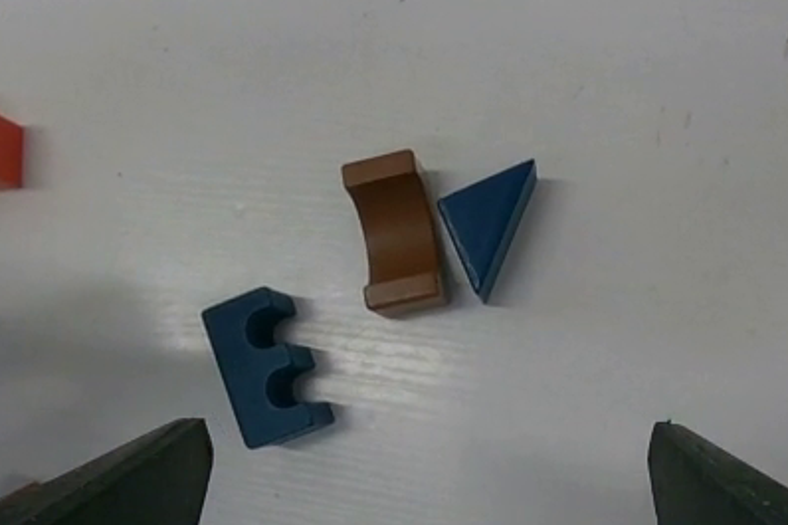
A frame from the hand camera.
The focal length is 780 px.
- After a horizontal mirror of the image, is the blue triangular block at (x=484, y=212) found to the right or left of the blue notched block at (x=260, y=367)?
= left
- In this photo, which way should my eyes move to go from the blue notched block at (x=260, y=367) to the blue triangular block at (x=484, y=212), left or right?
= right
